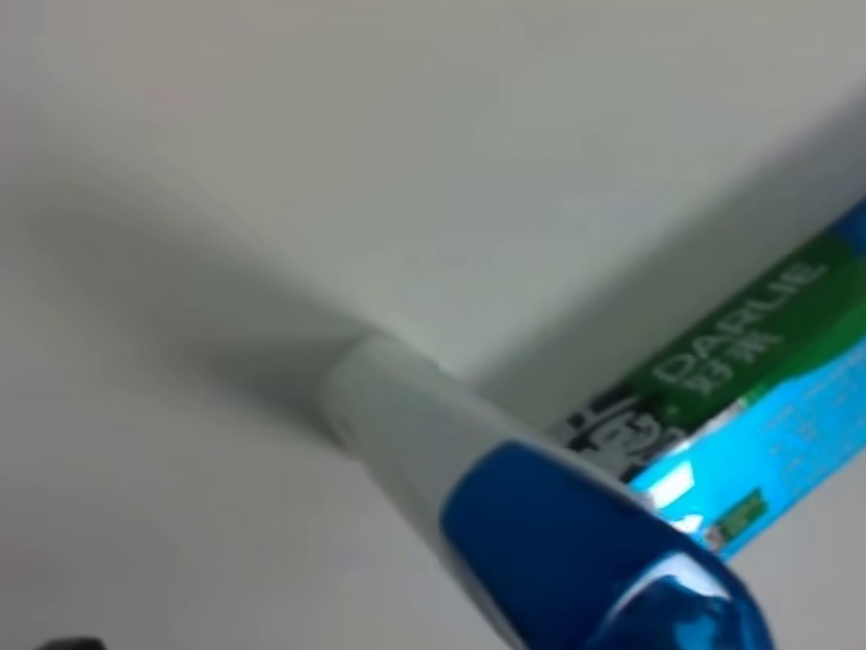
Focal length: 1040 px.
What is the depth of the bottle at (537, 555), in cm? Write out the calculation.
Physical size ~ 3.4 cm
Opposite edges: (481, 613), (611, 481)
Size in the image = sqrt((611 - 481)**2 + (613 - 481)**2) = 185 px
Distance from the camera = focal length * physical size / size in the image = 1040 * 3.4 / 185 = 19.1 cm
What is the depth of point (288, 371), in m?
0.292
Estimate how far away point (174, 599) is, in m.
0.289
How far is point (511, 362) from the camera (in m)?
0.320
